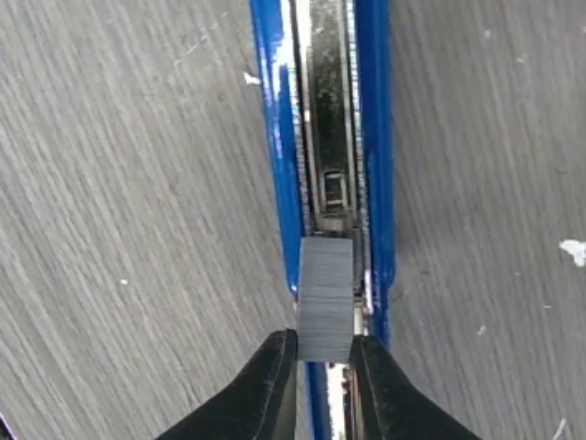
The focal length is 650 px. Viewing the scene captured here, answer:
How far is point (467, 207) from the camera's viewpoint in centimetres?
18.8

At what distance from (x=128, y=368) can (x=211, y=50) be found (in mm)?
101

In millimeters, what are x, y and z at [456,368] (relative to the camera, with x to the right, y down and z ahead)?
(53, 48, 205)

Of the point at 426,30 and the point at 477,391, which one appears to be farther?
the point at 477,391

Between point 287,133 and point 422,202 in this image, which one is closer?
point 287,133

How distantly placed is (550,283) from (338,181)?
8.3 cm

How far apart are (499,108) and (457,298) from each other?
58 mm

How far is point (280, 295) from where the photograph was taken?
0.20 metres

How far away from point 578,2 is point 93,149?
13.7 centimetres

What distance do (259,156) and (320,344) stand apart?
6.8 centimetres

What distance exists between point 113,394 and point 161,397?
0.01 meters

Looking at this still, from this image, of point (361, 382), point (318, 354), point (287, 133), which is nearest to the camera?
point (361, 382)

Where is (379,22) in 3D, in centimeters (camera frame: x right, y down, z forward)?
(2.2, -5.0, 16.7)

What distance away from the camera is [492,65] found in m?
0.18

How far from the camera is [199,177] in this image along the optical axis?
188mm

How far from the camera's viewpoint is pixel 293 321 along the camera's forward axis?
201 mm

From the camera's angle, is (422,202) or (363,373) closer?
(363,373)

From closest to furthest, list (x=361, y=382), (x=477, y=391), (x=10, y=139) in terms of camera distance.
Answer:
1. (x=361, y=382)
2. (x=10, y=139)
3. (x=477, y=391)

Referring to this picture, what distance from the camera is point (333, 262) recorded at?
0.15 m

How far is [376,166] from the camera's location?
17.0 cm

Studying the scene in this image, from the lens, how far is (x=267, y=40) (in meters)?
0.17

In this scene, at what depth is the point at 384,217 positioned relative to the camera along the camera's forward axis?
176 mm

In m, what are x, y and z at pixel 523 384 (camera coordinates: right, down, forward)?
(0.076, 0.054, 0.206)
